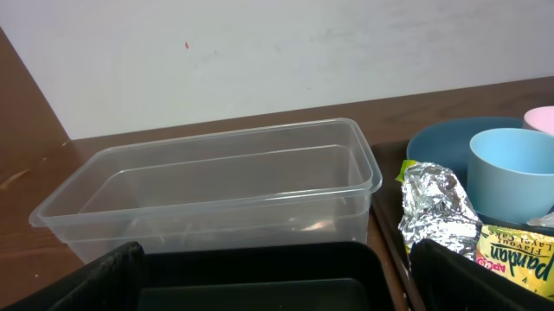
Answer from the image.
Of the yellow wrapper seen at (514, 250) and the pinkish-white cup seen at (539, 116), the fingers are closer to the yellow wrapper.
The arm's lateral step to align the jaws with the light blue cup seen at (506, 173) is 18.4 cm right.
The silver-yellow wrapper seen at (439, 219) sits 20.7 cm from the gripper's fingertips.
The z-distance from the camera to the light blue cup seen at (506, 173) is 22.4 cm.
